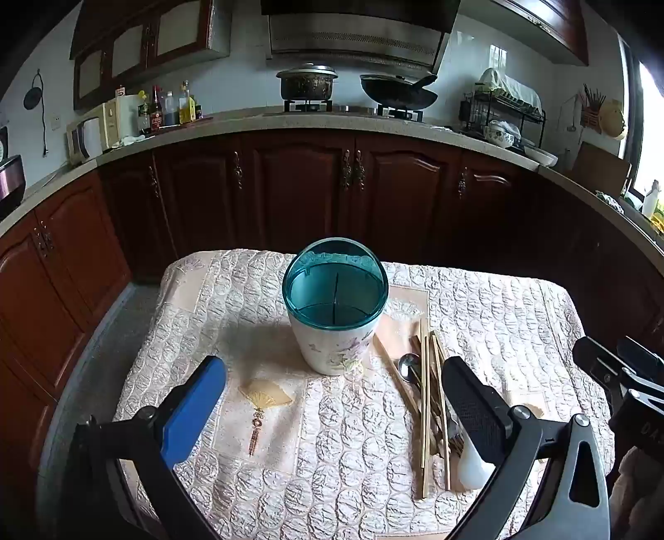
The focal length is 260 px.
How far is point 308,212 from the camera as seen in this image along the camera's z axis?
951 millimetres

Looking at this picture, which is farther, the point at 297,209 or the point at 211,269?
the point at 297,209

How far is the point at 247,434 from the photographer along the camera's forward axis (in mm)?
255

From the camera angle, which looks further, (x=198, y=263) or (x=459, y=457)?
(x=198, y=263)

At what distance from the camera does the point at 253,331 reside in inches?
14.80

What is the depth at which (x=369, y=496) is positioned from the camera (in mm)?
205

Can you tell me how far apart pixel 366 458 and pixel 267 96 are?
5.023ft

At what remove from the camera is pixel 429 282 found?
425 mm

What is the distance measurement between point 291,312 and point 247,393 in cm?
13.4

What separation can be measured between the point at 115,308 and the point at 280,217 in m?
1.04

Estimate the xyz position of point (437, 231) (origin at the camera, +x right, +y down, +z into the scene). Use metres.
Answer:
(0.441, -0.226, 0.980)

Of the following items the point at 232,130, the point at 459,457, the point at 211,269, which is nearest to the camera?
the point at 459,457

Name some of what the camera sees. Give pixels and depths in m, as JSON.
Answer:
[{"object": "wok", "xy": [399, 94], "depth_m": 0.772}, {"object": "white floral utensil holder", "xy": [334, 308], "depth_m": 0.302}, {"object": "dish rack", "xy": [502, 112], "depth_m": 1.008}, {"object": "metal spoon", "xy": [409, 366], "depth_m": 0.339}, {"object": "white ceramic spoon", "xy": [473, 465], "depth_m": 0.207}, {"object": "pot", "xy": [307, 85], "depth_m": 0.766}]

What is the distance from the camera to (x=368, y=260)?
31.4cm

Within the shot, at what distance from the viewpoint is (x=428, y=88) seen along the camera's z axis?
3.314 ft

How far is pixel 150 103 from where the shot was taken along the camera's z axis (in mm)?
798

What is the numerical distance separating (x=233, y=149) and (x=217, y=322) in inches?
27.65

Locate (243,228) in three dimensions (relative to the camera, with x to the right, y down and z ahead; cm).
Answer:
(-36.5, -23.5, 99.4)
